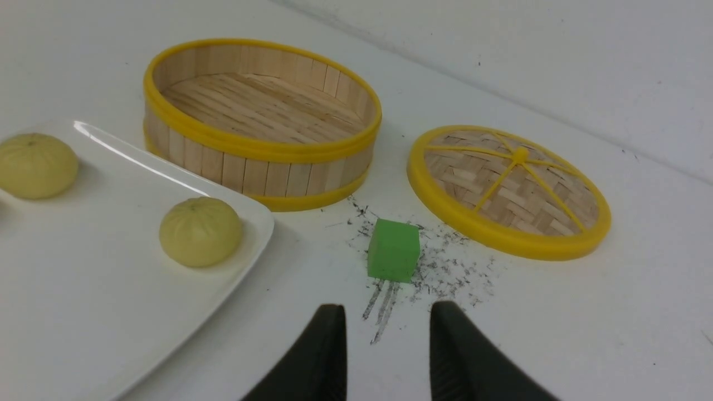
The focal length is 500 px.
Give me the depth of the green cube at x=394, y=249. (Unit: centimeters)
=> 38.9 cm
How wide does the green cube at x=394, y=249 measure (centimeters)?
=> 4.2 cm
